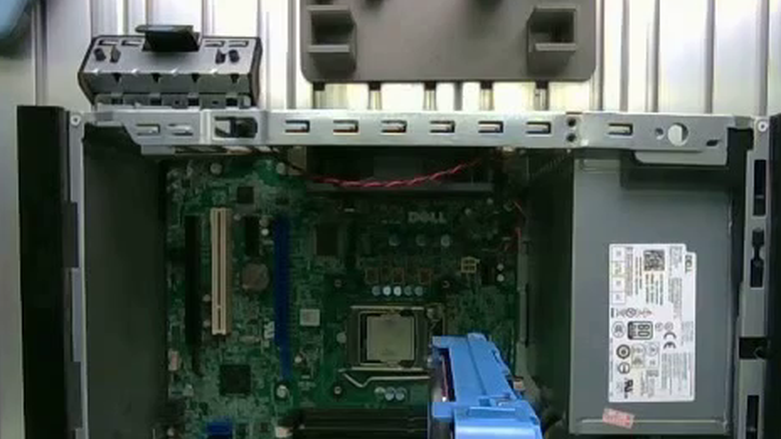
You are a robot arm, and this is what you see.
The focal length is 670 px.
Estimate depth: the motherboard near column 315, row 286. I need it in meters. about 0.457 meters
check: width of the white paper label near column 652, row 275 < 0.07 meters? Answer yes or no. yes
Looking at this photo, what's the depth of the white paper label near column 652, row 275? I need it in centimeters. about 32.1 centimeters
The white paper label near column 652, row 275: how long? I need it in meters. about 0.076 meters
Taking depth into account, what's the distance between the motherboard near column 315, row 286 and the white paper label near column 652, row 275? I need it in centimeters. about 23.3 centimeters
